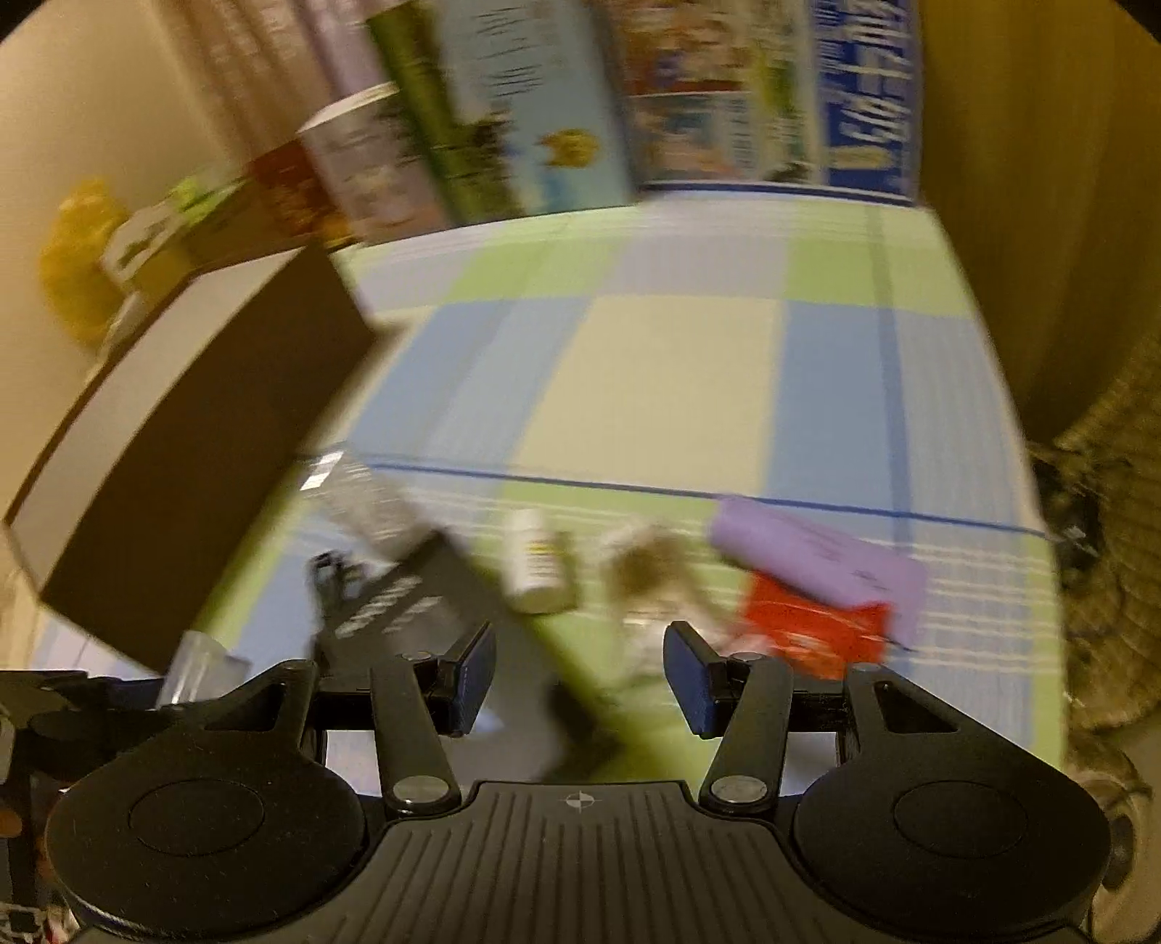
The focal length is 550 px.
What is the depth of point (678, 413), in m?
0.311
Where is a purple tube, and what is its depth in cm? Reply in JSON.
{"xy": [813, 552], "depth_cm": 22.1}
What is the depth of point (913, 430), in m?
0.264
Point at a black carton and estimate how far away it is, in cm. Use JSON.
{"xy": [407, 611], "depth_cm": 22.8}
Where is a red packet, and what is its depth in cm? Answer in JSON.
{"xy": [806, 629], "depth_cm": 19.7}
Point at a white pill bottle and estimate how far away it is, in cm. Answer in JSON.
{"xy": [534, 563], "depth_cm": 24.9}
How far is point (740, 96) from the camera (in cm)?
36.9
